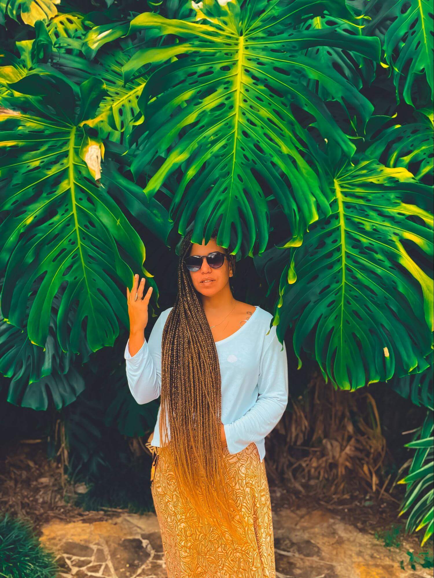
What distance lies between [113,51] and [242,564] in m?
1.95

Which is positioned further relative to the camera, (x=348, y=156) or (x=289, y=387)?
(x=289, y=387)

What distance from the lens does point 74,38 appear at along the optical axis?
224cm

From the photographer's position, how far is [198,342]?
1.85 meters

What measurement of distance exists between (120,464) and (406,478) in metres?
1.62

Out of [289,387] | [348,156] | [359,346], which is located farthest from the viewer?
[289,387]

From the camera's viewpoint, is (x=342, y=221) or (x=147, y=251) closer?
(x=342, y=221)

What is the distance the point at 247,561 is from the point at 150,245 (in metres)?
1.23

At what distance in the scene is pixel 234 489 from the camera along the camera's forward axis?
1880 millimetres

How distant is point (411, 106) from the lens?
2.24 metres

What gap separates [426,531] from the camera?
2729 millimetres

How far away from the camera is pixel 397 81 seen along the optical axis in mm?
1986

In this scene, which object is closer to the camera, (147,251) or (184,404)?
(184,404)

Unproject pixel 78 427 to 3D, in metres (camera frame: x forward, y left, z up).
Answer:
(3.18, 0.78, -0.78)

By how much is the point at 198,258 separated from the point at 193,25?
69 centimetres

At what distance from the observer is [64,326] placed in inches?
75.5

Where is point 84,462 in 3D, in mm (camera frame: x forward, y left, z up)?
(3363, 792, -1036)

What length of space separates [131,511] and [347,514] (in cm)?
124

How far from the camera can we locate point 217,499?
1875 millimetres

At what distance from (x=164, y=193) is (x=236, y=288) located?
531 millimetres

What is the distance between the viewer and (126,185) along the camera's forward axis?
178 centimetres

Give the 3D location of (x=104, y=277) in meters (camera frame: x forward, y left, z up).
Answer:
(1.86, 0.37, 0.04)

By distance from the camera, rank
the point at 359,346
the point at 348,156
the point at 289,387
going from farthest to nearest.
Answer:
the point at 289,387 → the point at 359,346 → the point at 348,156
